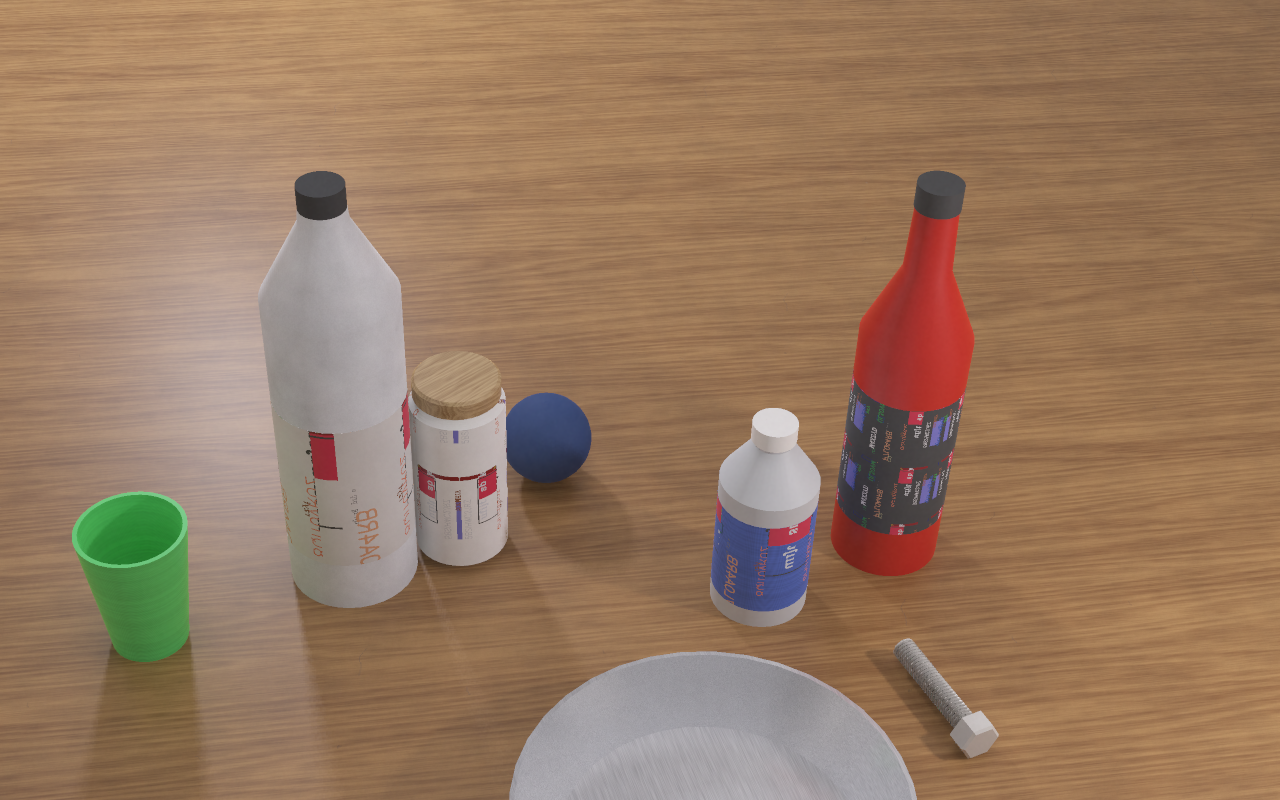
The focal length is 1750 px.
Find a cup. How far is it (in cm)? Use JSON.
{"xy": [144, 589], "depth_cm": 110.6}
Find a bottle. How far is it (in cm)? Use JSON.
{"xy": [906, 397], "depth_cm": 114.4}
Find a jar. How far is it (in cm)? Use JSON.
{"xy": [459, 457], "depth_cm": 116.6}
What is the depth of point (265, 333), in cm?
108.2
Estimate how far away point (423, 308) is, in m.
1.477
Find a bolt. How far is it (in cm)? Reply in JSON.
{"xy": [955, 711], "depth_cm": 112.3}
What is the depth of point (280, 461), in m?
1.148
